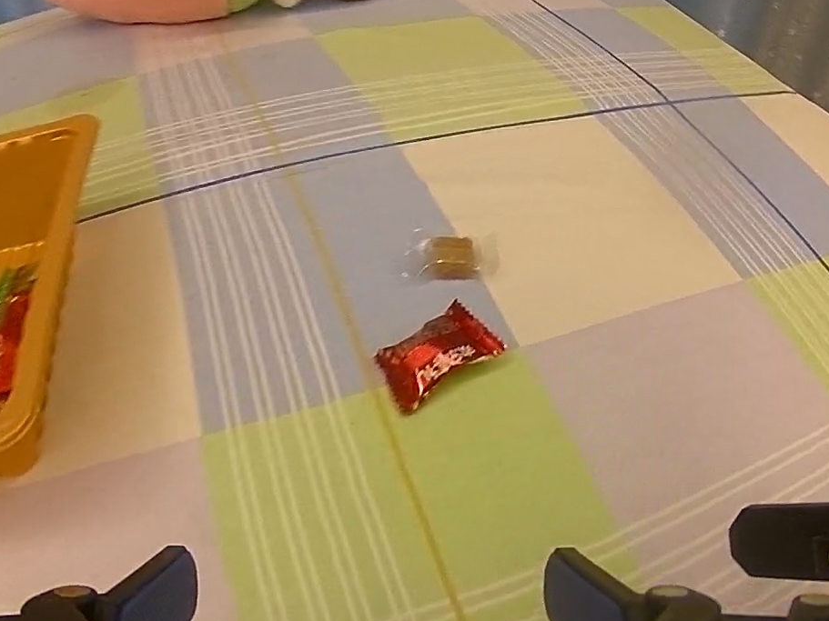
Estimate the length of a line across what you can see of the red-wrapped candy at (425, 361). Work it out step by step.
Actual size ~ 5.1 cm
Opposite edges: (389, 386), (482, 323)
Apparent size = sqrt((482 - 389)**2 + (386 - 323)**2) = 112 px
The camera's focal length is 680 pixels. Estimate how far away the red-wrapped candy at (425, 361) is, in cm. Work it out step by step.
Distance from the camera = focal length * actual size / apparent size = 680 * 5.1 / 112 = 31.0 cm
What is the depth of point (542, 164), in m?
0.392
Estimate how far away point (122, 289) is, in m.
0.334
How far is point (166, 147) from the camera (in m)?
0.407
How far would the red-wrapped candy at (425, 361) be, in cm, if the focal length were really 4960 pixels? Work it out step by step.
Distance from the camera = focal length * actual size / apparent size = 4960 * 5.1 / 112 = 225.9 cm
